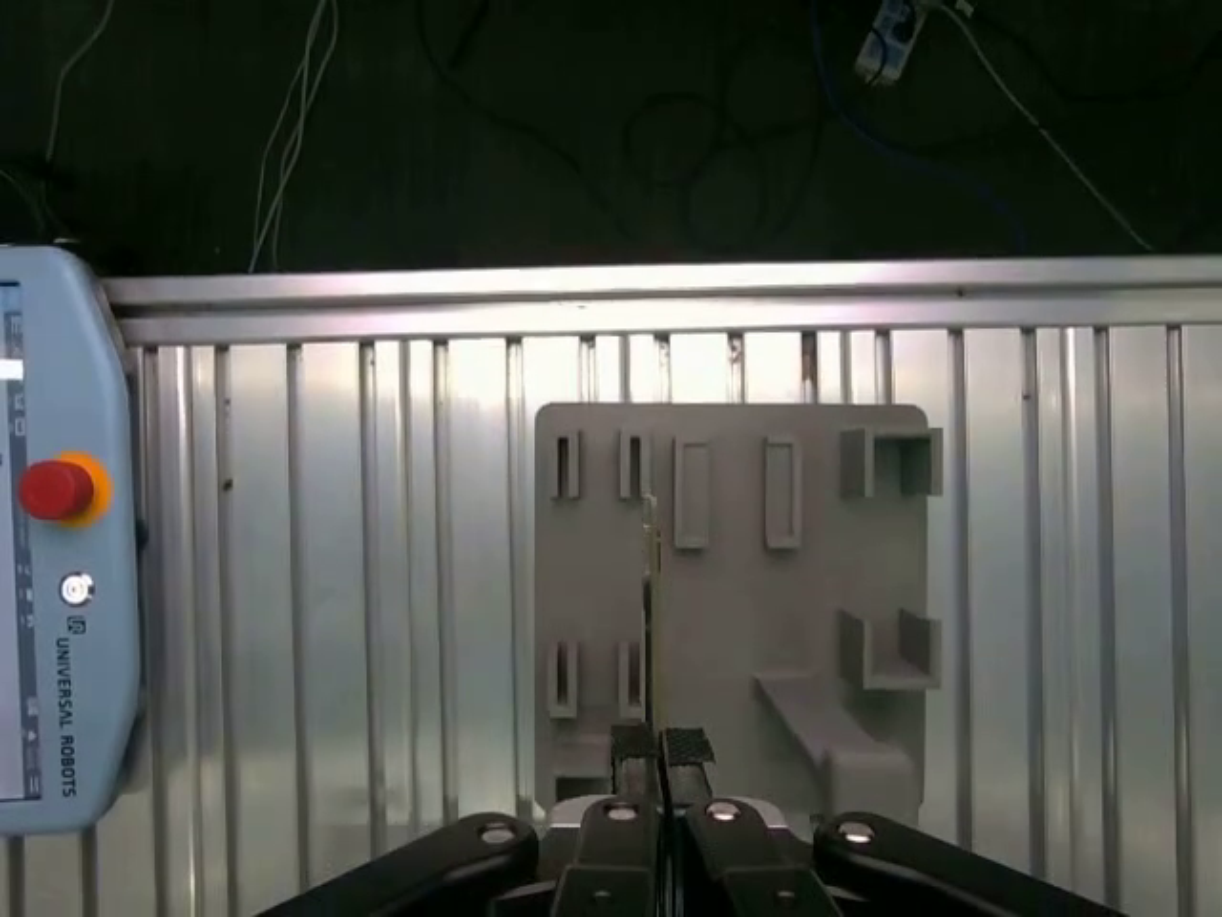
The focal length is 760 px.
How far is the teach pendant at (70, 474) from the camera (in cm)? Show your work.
Physical size ≈ 29.1 cm
Edge pixels: (70, 255), (70, 831)
Size in the image = 831 - 255 = 576 px
Depth = focal length · physical size / size in the image = 760 · 29.1 / 576 = 38.4 cm
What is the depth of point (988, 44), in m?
1.243
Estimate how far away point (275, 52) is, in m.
1.251
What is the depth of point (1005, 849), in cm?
40.5
